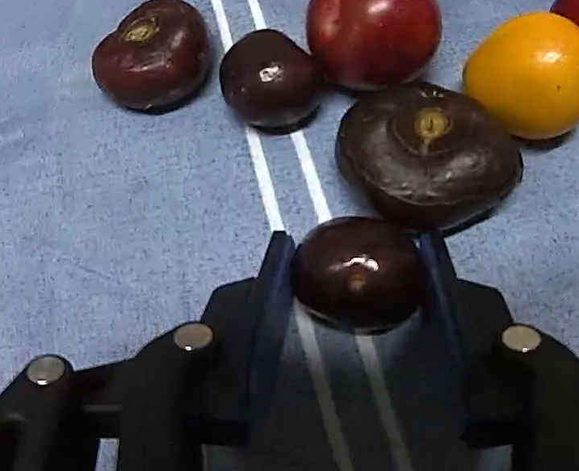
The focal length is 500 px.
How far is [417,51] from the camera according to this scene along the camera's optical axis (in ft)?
0.43

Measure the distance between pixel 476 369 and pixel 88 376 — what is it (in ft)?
0.22

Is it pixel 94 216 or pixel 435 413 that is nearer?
pixel 435 413

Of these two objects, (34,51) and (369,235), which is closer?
(369,235)

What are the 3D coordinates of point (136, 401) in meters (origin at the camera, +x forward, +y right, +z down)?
(0.072, -0.024, 0.027)

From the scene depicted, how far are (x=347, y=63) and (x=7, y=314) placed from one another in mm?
127

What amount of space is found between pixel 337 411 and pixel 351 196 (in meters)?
0.06

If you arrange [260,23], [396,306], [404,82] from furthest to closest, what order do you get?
[260,23] → [404,82] → [396,306]

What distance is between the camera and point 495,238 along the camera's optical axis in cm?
12.8

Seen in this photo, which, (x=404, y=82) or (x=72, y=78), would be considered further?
(x=72, y=78)

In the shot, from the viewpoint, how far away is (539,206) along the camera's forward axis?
0.13 m

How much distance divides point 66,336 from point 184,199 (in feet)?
0.18

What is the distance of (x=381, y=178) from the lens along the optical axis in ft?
0.39

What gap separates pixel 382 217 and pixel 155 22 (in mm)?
98

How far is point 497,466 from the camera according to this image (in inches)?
4.15

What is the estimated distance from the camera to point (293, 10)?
0.546 ft

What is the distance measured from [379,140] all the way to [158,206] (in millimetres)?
67

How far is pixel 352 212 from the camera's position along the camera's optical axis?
0.14m

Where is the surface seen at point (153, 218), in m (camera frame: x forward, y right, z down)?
(0.142, -0.040, -0.004)

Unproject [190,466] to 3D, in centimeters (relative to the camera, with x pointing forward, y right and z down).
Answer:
(6.3, -1.4, 3.3)

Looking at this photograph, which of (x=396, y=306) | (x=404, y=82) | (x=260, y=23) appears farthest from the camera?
(x=260, y=23)

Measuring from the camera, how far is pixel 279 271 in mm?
109

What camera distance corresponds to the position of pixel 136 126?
0.15m
